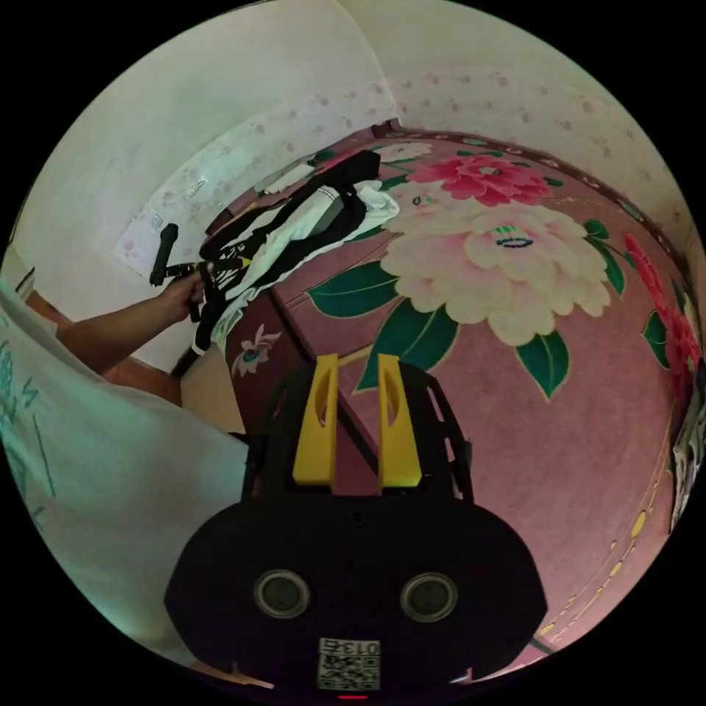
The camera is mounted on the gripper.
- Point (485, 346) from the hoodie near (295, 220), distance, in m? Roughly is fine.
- 0.59 m or so.
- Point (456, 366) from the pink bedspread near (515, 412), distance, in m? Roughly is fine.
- 0.12 m or so.
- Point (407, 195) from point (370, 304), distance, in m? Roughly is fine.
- 0.51 m or so.
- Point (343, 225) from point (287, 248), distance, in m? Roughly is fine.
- 0.18 m or so.
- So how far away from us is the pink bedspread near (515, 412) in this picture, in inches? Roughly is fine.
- Estimated at 10 in.
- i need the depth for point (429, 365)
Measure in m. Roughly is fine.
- Point (429, 365) sits about 0.32 m away.
